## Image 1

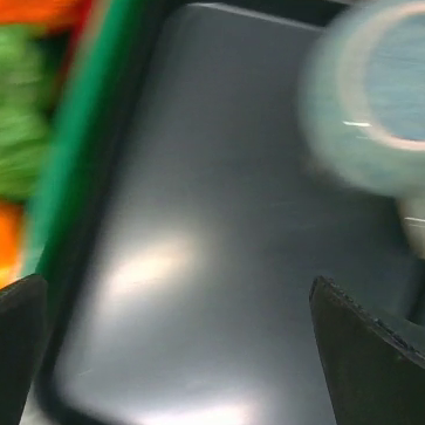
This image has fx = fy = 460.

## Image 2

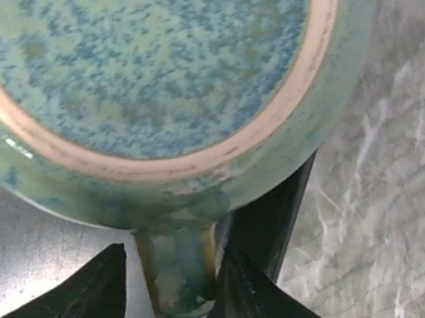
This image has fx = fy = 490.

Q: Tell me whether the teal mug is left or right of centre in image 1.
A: Right.
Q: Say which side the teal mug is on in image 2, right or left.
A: Left.
